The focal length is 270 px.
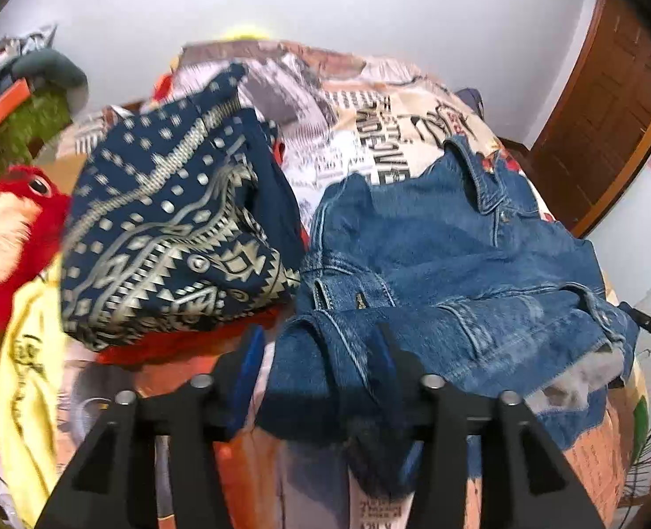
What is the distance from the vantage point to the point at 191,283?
14.5cm

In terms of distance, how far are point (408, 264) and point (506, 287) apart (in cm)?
10.1

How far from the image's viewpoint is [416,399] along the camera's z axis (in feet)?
0.234

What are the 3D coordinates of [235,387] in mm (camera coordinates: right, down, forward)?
(-28, 39, 76)

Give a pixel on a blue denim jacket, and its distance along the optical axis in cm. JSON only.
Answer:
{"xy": [451, 259], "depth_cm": 21.4}

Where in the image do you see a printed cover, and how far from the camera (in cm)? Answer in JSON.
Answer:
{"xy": [363, 122], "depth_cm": 41.2}

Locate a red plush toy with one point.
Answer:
[5,246]

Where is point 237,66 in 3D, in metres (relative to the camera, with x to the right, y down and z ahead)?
(-0.091, -0.206, 0.217)

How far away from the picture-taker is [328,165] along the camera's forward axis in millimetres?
323

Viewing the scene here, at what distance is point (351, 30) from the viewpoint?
91.0 centimetres

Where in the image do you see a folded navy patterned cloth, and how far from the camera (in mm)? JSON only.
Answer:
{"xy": [173, 228], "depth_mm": 167}

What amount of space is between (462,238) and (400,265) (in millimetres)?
89

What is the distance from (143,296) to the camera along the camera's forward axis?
128 mm

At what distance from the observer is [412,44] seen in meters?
0.991

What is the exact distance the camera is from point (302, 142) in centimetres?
40.1

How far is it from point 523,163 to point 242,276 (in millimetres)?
2271

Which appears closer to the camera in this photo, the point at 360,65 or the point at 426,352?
the point at 426,352

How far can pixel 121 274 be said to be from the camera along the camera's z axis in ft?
0.414

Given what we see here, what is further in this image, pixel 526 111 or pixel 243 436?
pixel 526 111

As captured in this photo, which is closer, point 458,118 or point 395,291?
point 395,291

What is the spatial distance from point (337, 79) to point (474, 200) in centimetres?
40.1
